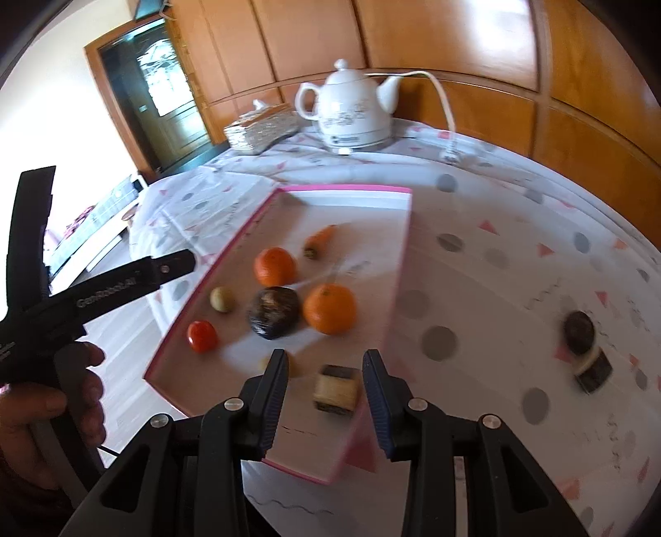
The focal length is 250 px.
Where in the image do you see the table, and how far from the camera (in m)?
[517,256], 0.223 m

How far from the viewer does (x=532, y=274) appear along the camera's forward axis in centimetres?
20.5

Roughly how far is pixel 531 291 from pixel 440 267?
0.342 ft

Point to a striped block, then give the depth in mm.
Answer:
[336,393], 147 mm

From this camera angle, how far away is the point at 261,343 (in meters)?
0.215

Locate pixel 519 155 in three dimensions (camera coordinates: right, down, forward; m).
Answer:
(0.350, -0.239, 0.308)

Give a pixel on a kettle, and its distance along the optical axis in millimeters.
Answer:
(351,112), 379 millimeters

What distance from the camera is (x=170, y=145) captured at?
3.038 m

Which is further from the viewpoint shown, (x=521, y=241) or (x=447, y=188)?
(x=447, y=188)

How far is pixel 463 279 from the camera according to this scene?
0.217 m

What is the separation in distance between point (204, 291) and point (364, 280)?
165mm

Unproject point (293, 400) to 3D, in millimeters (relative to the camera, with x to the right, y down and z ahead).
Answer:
(-24, 85, 177)

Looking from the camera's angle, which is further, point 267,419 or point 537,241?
point 537,241

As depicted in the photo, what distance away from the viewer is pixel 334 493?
0.431ft

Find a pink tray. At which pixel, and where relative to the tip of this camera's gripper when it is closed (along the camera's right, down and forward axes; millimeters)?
(347,189), offset (28, -162, 176)

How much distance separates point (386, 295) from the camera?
22.1 cm

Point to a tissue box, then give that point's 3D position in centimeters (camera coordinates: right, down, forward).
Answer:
(262, 130), at (-16.0, -40.7, 55.2)

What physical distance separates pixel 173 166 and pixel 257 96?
133.40 inches

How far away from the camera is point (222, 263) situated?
0.267m

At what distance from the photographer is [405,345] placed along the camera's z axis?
0.625 ft

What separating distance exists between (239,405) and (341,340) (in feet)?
0.439

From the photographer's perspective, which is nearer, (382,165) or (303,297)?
(303,297)
